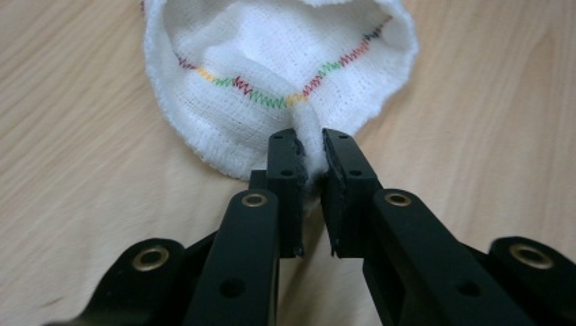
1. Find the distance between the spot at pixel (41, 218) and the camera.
3.9 inches
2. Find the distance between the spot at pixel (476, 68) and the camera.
5.6 inches
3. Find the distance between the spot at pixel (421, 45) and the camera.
5.8 inches
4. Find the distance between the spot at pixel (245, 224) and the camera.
2.6 inches
